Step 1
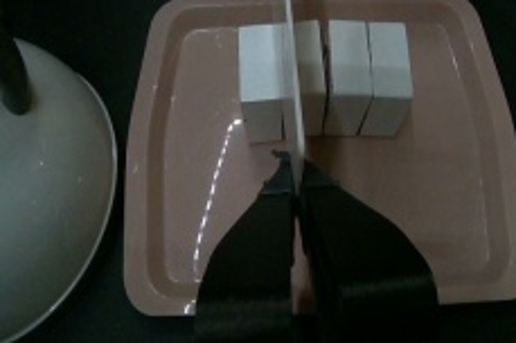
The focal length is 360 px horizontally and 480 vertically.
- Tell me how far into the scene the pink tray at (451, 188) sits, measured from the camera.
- 20.0 cm
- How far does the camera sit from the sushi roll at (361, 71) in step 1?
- 17.7 cm
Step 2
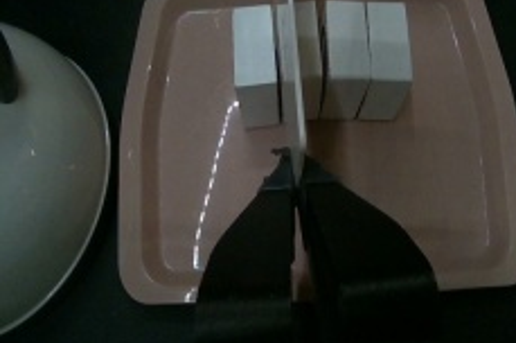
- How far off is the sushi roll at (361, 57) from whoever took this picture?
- 17.1 cm
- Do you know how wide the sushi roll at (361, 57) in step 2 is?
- 2.0 cm
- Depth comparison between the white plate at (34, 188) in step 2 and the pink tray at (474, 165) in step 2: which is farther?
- the pink tray
